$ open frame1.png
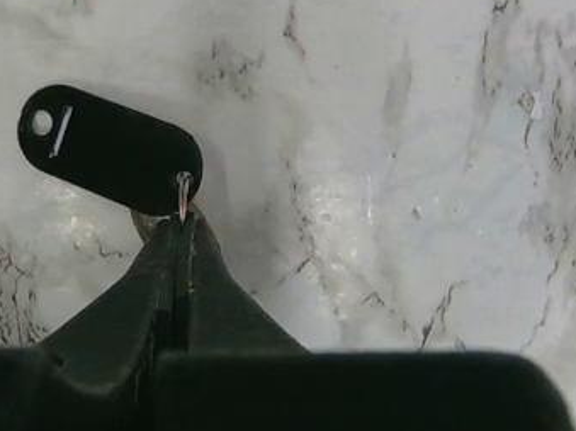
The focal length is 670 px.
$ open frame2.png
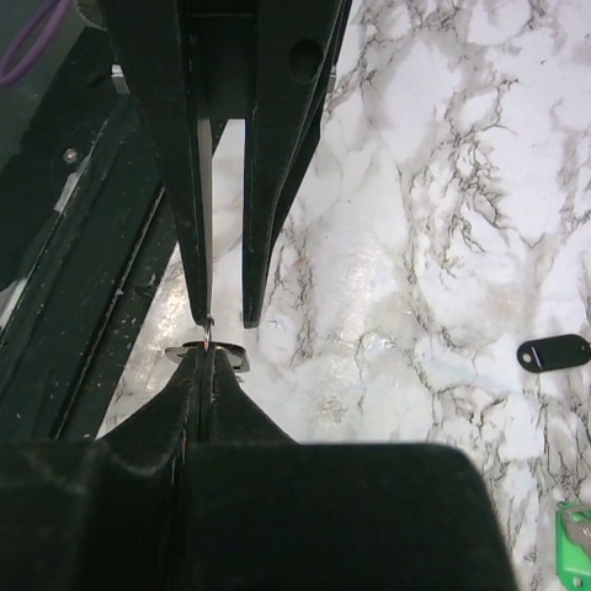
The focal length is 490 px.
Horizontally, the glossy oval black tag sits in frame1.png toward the left.
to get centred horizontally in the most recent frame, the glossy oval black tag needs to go left.
